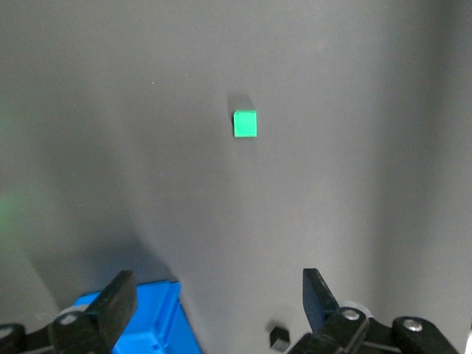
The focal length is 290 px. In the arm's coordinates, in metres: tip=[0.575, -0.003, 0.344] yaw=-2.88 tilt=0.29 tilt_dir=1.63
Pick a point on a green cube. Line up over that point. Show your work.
Green cube: pixel (245, 119)
Where the gripper would land: (243, 142)
Offset right in the image: about 0.003 m
Offset up in the image: about 0.039 m
Image right, in the arm's axes = (cos(yaw), sin(yaw)) = (cos(-2.88), sin(-2.88)) = (-0.966, -0.259)
Image up, in the arm's axes = (-sin(yaw), cos(yaw)) = (0.259, -0.966)
Move = offset right * image right + offset up * image up = 0.003 * (-0.966, -0.259) + 0.039 * (0.259, -0.966) = (0.007, -0.038) m
Goal = tip + move = (0.575, -0.003) + (0.007, -0.038) = (0.582, -0.041) m
Distance to move = sqrt(0.007^2 + (-0.038)^2) = 0.039 m
Lined up before the move (within 0.02 m)? 0.039 >= 0.02, so no
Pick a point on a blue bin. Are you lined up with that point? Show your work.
Blue bin: pixel (158, 328)
Where the gripper would land: (243, 142)
Offset right in the image: about -0.150 m
Offset up in the image: about -0.309 m
Image right, in the arm's axes = (cos(yaw), sin(yaw)) = (cos(-2.88), sin(-2.88)) = (-0.966, -0.259)
Image up, in the arm's axes = (-sin(yaw), cos(yaw)) = (0.259, -0.966)
Move = offset right * image right + offset up * image up = -0.150 * (-0.966, -0.259) + (-0.309) * (0.259, -0.966) = (0.065, 0.337) m
Goal = tip + move = (0.575, -0.003) + (0.065, 0.337) = (0.640, 0.334) m
Distance to move = sqrt(0.065^2 + 0.337^2) = 0.343 m
Lined up (within 0.02 m)? 0.343 >= 0.02, so no
